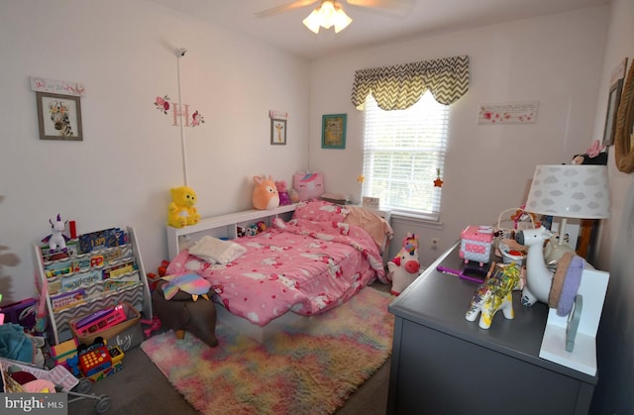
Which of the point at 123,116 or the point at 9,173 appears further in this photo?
the point at 123,116

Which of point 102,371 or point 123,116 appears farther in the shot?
point 123,116

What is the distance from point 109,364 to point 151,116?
5.91 ft

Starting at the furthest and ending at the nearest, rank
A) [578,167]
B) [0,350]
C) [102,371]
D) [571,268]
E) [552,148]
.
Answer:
[552,148]
[102,371]
[0,350]
[578,167]
[571,268]

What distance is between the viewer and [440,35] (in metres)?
2.95

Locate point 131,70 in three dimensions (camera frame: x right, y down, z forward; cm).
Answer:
(-141, -104, 234)

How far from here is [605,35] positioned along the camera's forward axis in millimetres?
2289

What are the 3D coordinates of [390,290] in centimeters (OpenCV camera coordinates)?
(71, 81, 298)

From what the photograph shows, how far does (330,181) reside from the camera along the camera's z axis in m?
3.90

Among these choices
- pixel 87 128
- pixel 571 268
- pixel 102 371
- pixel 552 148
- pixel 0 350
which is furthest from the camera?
pixel 552 148

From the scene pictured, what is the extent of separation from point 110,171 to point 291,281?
62.6 inches

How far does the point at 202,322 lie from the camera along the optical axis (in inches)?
79.7

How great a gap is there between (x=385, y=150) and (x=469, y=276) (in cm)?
223

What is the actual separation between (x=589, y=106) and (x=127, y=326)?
3730 mm

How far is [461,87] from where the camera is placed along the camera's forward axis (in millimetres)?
2854

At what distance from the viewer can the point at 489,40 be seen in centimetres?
272

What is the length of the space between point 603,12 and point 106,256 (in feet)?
13.3

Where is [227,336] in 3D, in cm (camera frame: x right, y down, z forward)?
(-63, 91, 218)

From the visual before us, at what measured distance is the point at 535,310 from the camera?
1135mm

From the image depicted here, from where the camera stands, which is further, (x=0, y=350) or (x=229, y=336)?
(x=229, y=336)

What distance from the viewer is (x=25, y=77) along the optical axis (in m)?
1.90

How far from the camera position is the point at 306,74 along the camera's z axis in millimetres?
3855

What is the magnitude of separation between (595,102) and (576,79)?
23cm
